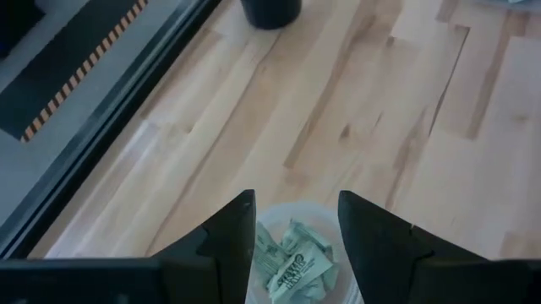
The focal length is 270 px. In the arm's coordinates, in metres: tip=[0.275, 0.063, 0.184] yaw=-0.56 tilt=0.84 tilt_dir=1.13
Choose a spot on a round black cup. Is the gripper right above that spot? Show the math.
Round black cup: at (271, 13)
Spot straight below the gripper: (307, 254)
Gap right in the image ≈ -0.030 m
Gap up in the image ≈ 0.313 m
Image right, in the arm's axes = (cos(yaw), sin(yaw)) = (cos(-0.56), sin(-0.56)) = (0.847, -0.531)
Image up, in the arm's axes = (-sin(yaw), cos(yaw)) = (0.531, 0.847)
Move = gap right · image right + gap up · image up = -0.030 · (0.847, -0.531) + 0.313 · (0.531, 0.847) = (0.141, 0.281) m
Goal = tip + move = (0.275, 0.063) + (0.141, 0.281) = (0.416, 0.344) m
Length of the move = √(0.141² + 0.281²) = 0.314 m
Lined up (within 0.02 m)? 0.314 ≥ 0.02, so no
